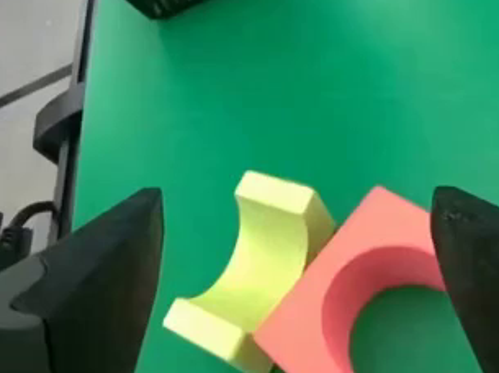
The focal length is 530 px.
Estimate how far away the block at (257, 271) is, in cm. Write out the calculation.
Actual size ~ 5.9 cm
Edge pixels: (212, 353), (304, 187)
Size in the image = sqrt((304 - 212)**2 + (353 - 187)**2) = 190 px
Depth = focal length * actual size / size in the image = 530 * 5.9 / 190 = 16.5 cm
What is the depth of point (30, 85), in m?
2.026
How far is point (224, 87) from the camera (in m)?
0.270
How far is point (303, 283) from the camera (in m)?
0.155
